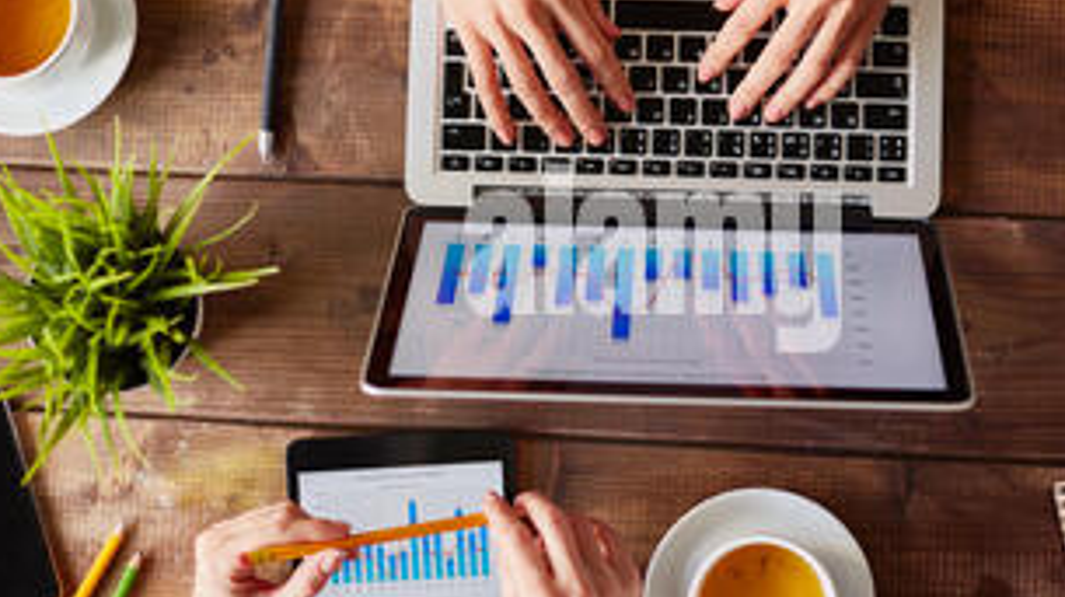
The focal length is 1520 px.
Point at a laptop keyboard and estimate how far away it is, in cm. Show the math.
Pixel: (696, 113)
Edges: (441, 116), (909, 109)
Span in pixels = √((909 - 441)² + (116 - 109)²) = 468 px
True span ≈ 27.4 cm
Depth = focal length · true span / span in pixels = 1520 · 27.4 / 468 = 89.0 cm
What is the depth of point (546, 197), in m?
0.872
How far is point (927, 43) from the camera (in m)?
0.896
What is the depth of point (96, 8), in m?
0.901
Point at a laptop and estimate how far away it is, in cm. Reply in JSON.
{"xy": [672, 176], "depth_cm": 88.0}
